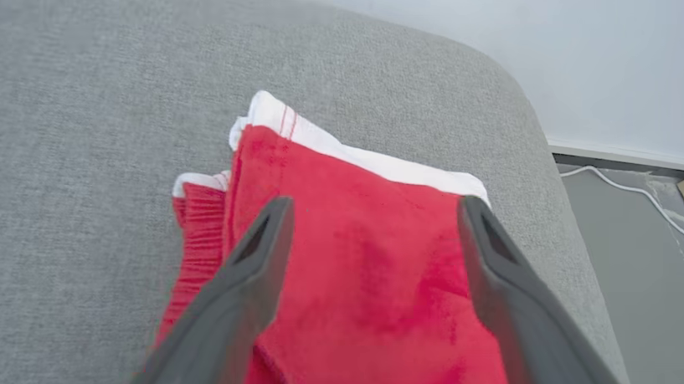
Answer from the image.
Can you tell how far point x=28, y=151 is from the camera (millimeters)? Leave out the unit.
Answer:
180
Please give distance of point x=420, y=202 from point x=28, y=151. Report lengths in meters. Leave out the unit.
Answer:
0.166
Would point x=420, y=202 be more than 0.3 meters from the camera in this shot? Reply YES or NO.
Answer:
NO
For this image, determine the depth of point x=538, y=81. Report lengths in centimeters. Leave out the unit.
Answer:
53.0
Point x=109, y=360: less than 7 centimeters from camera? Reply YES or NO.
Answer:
NO
